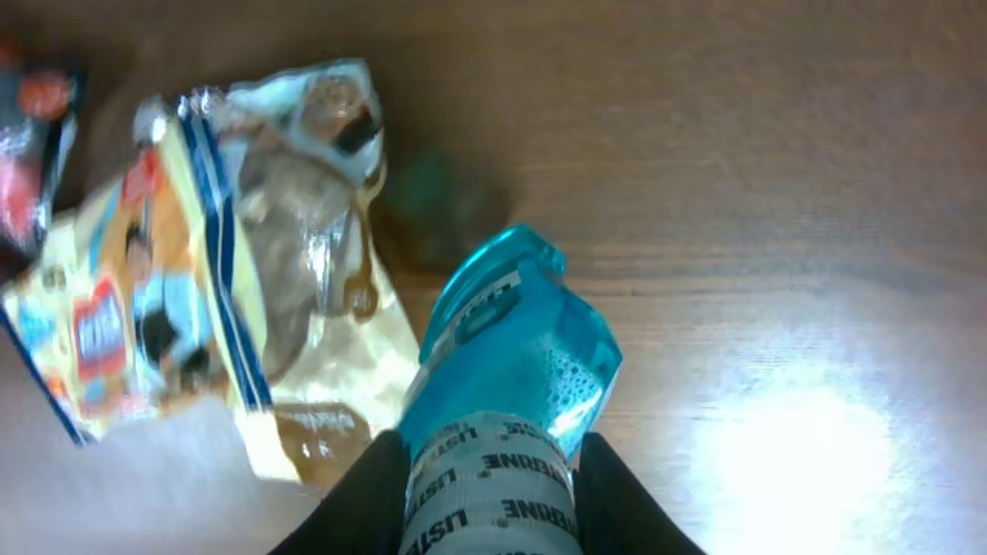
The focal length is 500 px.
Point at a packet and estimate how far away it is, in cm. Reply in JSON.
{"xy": [39, 90], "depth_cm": 25.1}
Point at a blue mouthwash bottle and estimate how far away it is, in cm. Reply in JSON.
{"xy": [518, 356], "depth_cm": 13.5}
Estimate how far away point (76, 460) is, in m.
0.347
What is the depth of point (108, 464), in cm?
34.4
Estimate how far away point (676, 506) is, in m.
0.290
